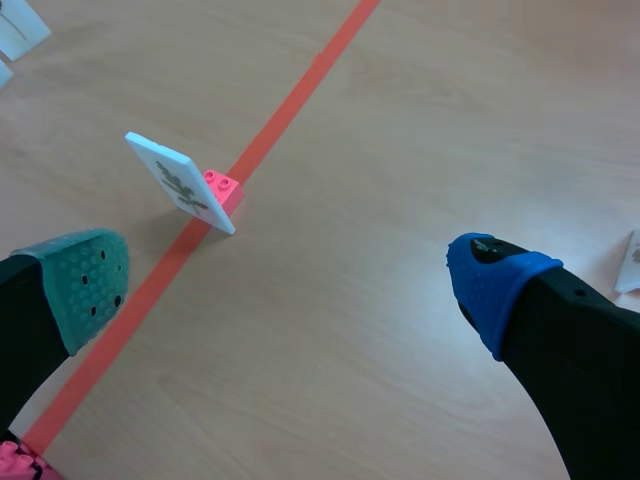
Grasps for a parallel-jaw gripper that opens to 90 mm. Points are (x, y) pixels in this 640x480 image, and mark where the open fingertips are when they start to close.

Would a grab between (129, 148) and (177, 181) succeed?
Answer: No

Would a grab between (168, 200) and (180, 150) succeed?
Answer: Yes

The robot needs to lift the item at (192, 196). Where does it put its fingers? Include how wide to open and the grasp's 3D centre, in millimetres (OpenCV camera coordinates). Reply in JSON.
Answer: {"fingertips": [[135, 166], [219, 187]], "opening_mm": 70, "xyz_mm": [-106, -44, 276]}

